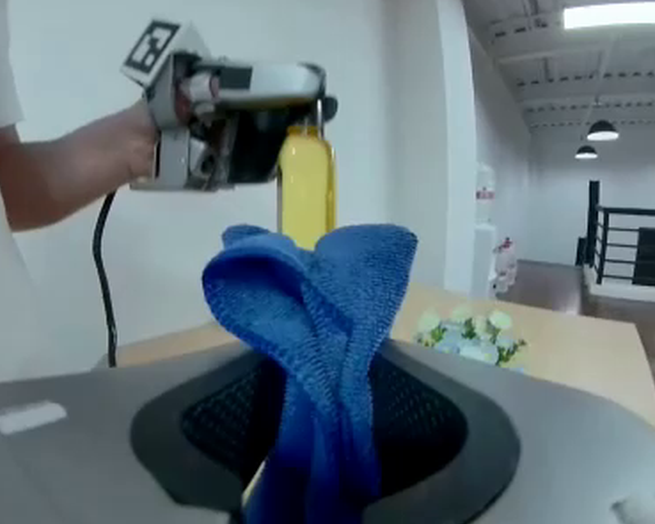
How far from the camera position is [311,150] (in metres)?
0.176

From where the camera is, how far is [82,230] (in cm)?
45.5

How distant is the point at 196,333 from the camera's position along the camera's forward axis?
2.152 ft

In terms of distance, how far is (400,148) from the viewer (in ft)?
4.069

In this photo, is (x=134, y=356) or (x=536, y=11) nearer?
(x=134, y=356)

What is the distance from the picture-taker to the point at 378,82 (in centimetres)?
105.6

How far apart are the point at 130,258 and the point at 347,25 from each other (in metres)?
1.166

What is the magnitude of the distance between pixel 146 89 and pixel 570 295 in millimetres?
3617

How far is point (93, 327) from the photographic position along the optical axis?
1.655ft

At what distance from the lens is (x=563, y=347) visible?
1.742 ft

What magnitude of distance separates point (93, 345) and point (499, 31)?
394.3 cm

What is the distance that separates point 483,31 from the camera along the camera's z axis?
1.998 metres

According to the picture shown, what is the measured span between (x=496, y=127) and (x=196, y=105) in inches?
146.83

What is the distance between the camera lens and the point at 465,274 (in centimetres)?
152.8

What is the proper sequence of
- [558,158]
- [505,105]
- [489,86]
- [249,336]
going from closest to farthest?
[249,336], [489,86], [505,105], [558,158]

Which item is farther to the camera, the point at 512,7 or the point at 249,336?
the point at 512,7

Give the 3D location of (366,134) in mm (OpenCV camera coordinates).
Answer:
(171, -546, 1058)

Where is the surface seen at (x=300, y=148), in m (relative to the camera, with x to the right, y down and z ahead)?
(-0.019, -0.079, 0.176)

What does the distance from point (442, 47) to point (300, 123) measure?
53.62 inches

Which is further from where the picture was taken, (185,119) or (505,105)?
(505,105)

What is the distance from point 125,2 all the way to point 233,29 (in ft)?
1.028

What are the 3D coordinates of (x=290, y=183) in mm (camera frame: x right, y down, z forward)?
(-26, -54, 179)

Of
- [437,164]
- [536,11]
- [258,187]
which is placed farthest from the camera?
[536,11]
